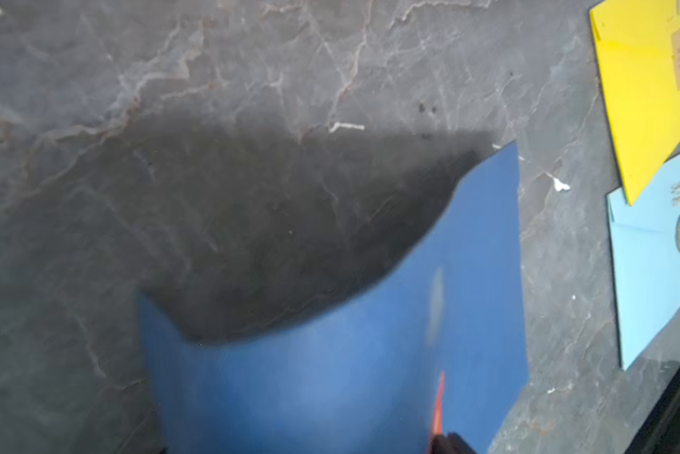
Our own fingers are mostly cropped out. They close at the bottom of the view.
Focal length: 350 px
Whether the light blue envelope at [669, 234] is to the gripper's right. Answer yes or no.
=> Yes
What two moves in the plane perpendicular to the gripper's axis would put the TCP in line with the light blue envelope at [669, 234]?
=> Right 0.271m, down 0.025m
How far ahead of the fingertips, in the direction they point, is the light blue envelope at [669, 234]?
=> About 0.181m
